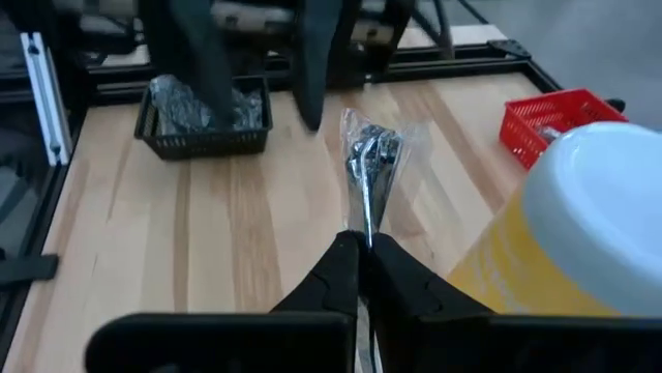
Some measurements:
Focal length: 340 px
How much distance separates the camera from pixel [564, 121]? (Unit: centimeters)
51.9 cm
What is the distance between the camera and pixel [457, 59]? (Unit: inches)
24.0 in
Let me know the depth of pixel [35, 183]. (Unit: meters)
0.388 m
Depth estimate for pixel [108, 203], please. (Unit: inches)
14.8 in
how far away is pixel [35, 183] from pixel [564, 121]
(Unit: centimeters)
72.8 cm
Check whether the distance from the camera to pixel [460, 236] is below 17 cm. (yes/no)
no
